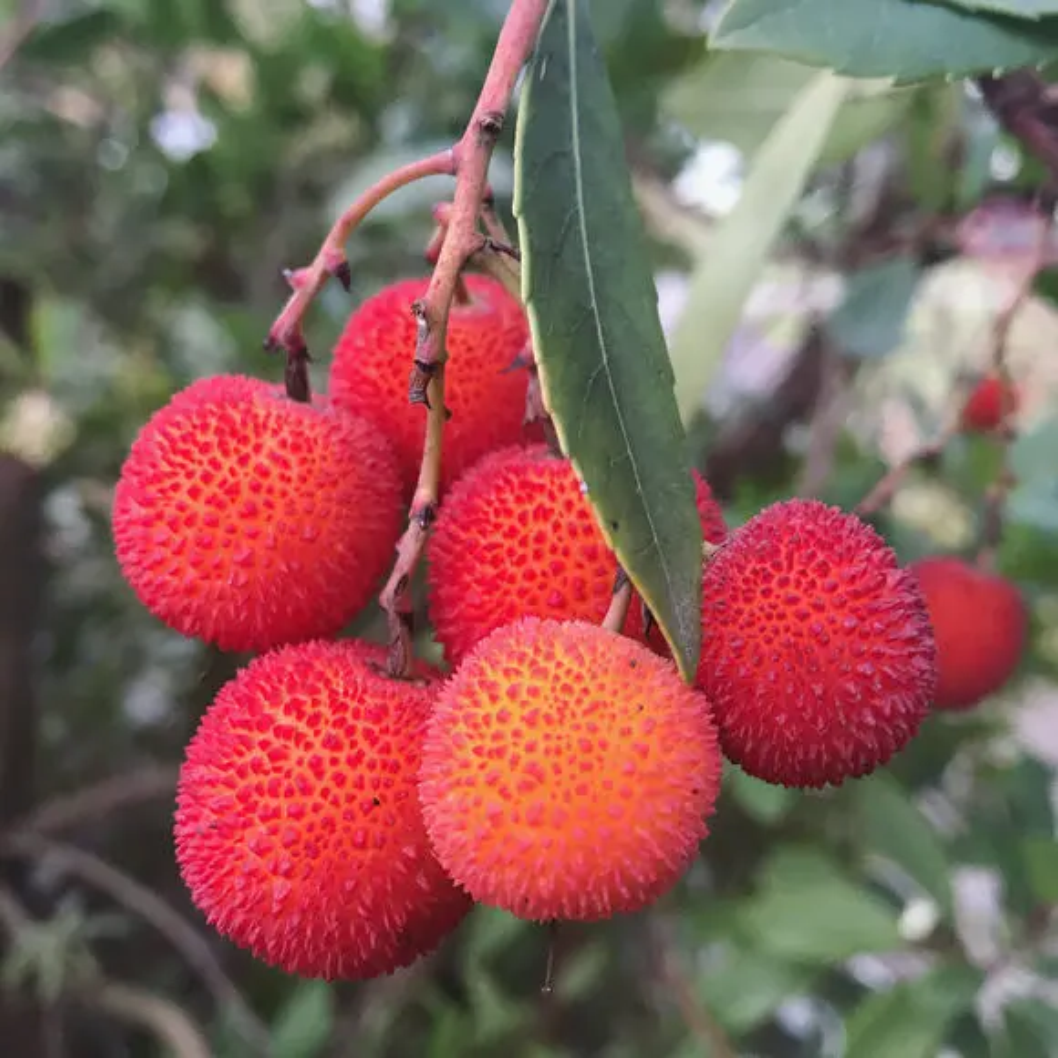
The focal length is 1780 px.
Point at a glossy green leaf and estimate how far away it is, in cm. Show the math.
Pixel: (750, 238)
Opposite edges: (681, 413), (827, 73)
Size in pixels = sqrt((827 - 681)^2 + (413 - 73)^2) = 370 px
Real size: about 3.5 cm
Distance from the camera = focal length * real size / size in pixels = 1780 * 3.5 / 370 = 16.8 cm
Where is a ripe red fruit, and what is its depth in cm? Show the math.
Pixel: (314, 816)
Opposite edges: (289, 648), (340, 976)
Size in pixels = sqrt((340 - 289)^2 + (976 - 648)^2) = 332 px
Real size: about 2.4 cm
Distance from the camera = focal length * real size / size in pixels = 1780 * 2.4 / 332 = 12.9 cm
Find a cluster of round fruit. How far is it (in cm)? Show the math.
Pixel: (522, 643)
Opposite edges: (143, 599), (982, 694)
Size in pixels = sqrt((982 - 143)^2 + (694 - 599)^2) = 844 px
Real size: about 6.2 cm
Distance from the camera = focal length * real size / size in pixels = 1780 * 6.2 / 844 = 13.1 cm
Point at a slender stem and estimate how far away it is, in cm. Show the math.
Pixel: (1007, 393)
Opposite edges: (982, 568), (1040, 196)
Size in pixels = sqrt((1040 - 982)^2 + (568 - 196)^2) = 376 px
Real size: about 4.4 cm
Distance from the camera = focal length * real size / size in pixels = 1780 * 4.4 / 376 = 20.8 cm
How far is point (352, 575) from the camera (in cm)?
14.1
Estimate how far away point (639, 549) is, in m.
0.12
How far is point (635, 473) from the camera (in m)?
0.12
